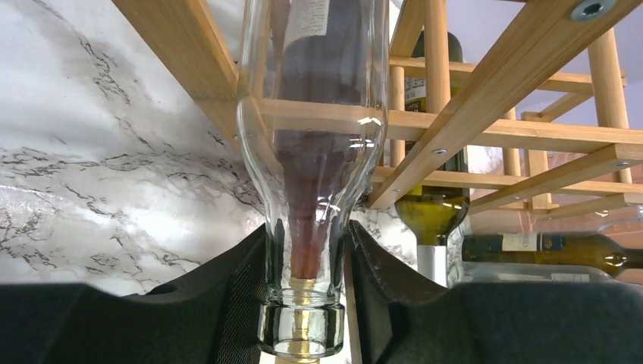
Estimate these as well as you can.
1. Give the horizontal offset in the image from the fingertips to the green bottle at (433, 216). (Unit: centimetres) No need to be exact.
11 right
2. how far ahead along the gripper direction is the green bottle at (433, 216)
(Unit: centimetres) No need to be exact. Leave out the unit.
9
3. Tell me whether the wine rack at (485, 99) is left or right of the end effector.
right
